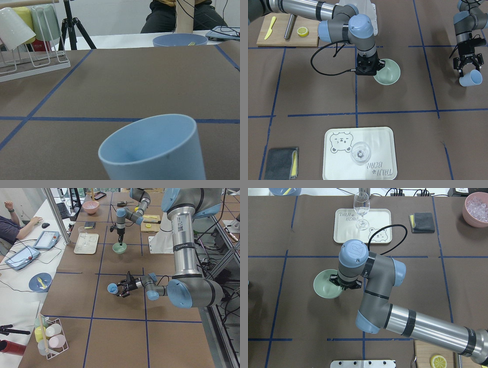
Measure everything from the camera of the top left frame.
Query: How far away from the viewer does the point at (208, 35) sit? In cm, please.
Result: 103.2 cm
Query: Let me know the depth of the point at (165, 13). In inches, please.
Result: 57.8 in
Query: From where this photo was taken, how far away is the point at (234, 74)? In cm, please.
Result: 43.0 cm
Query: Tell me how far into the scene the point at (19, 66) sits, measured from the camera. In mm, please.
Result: 597 mm
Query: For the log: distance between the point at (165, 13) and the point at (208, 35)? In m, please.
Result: 0.535 m
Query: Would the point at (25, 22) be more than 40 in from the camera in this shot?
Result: No
